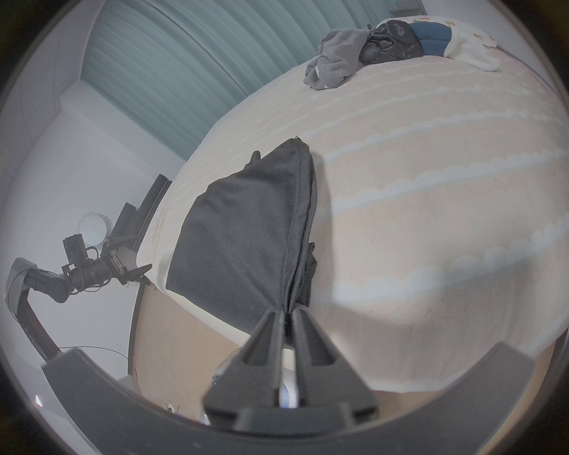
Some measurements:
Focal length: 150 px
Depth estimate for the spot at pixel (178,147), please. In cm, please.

I'd estimate 195.0 cm.

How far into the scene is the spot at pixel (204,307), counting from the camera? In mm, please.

I'd say 160 mm.

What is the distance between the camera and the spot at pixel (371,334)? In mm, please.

Maybe 79 mm.

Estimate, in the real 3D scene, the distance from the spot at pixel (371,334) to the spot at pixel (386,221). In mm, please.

Around 82 mm, point to point.

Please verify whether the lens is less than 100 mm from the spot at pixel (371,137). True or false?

false

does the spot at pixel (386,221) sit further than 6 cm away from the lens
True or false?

true

